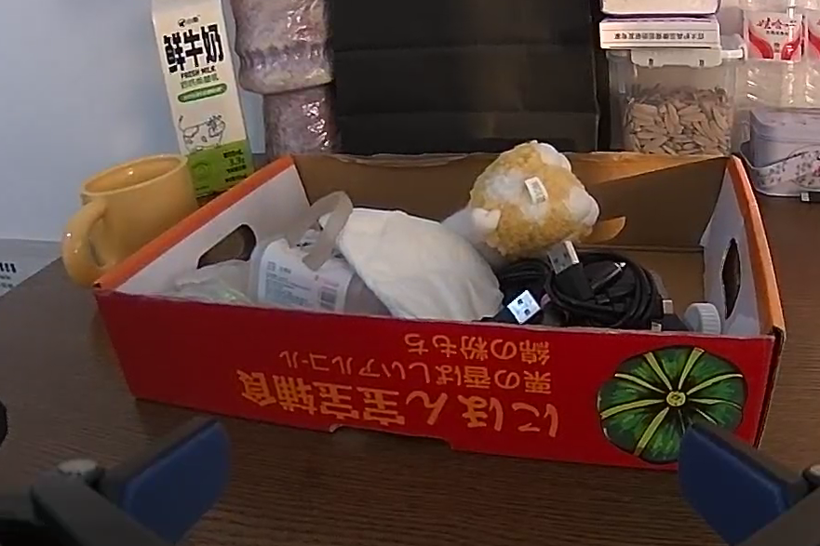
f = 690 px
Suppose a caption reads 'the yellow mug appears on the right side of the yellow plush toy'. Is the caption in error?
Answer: yes
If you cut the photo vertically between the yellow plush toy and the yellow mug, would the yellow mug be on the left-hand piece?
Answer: yes
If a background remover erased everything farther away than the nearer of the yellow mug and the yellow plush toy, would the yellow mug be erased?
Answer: yes
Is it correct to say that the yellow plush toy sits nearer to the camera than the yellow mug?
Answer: yes
